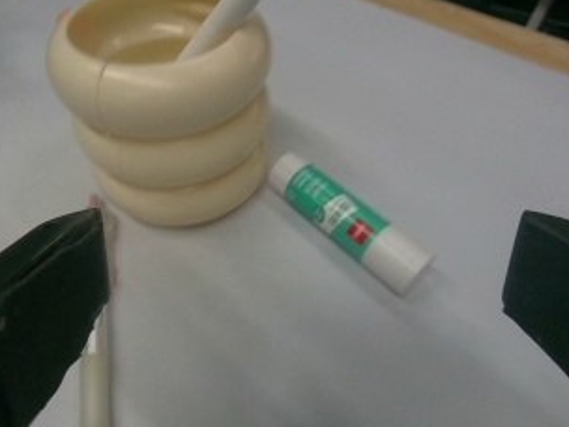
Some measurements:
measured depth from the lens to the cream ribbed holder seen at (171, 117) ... 0.163 metres.
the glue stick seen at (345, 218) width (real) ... 0.023 metres.
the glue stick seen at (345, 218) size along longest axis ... 0.096 metres.
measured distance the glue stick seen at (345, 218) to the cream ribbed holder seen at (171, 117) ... 0.099 metres.
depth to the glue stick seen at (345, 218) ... 0.206 metres.
